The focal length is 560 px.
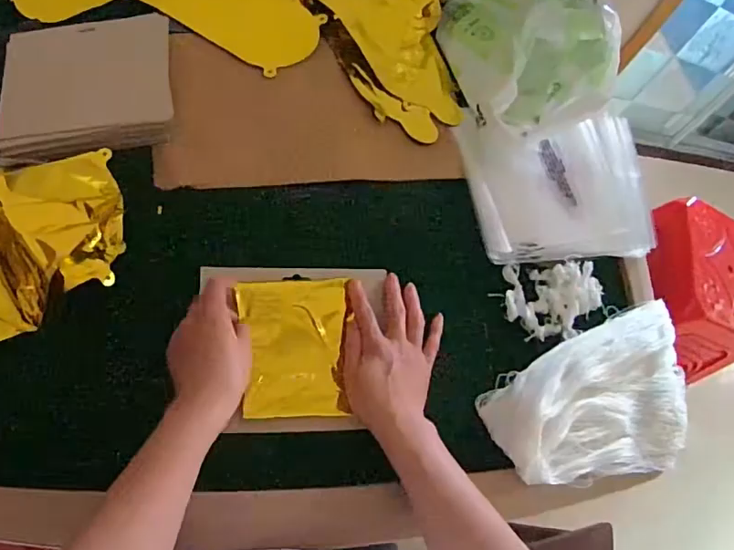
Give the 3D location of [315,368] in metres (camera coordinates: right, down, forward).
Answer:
(-0.049, 0.089, 0.530)

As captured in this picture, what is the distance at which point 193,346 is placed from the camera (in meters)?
0.447

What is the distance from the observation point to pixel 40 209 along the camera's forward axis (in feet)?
1.587

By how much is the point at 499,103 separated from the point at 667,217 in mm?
717

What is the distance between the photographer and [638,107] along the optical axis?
1.863 metres

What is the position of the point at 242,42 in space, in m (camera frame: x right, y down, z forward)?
(-0.147, -0.296, 0.652)

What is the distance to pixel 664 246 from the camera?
1127 mm

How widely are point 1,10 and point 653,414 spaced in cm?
101.0

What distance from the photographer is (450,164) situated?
68.0cm

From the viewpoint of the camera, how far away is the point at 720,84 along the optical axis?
1744 millimetres

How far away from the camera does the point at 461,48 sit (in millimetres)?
724

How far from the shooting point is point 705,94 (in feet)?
6.023

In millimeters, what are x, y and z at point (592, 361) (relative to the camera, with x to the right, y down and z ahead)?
(250, 90, 576)

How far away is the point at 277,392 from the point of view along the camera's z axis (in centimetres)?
51.3
